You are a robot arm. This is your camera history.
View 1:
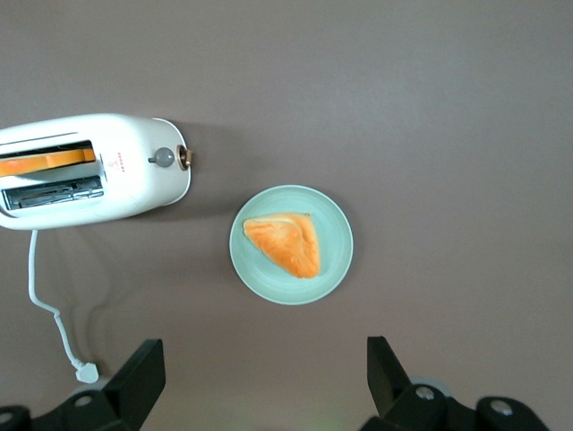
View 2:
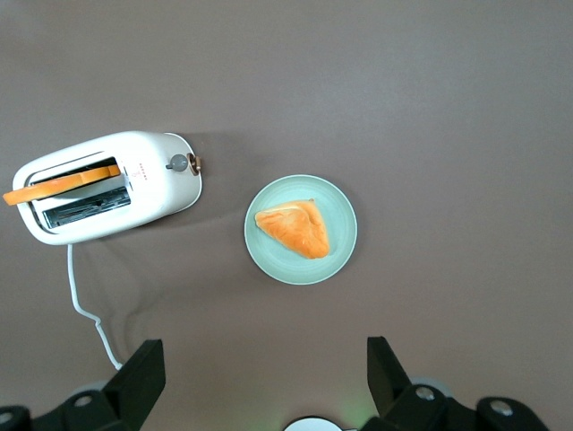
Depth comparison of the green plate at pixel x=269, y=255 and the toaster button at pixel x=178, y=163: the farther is the green plate.
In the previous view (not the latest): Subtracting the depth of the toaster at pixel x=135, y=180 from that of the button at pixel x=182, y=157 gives 11 cm.
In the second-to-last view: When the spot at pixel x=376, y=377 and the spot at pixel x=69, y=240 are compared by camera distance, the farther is the spot at pixel x=69, y=240.
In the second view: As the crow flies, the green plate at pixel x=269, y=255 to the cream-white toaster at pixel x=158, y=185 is 25 cm.
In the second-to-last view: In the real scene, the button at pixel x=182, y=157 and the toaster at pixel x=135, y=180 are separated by 12 cm, point to point.
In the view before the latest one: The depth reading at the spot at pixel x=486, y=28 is 51 cm.
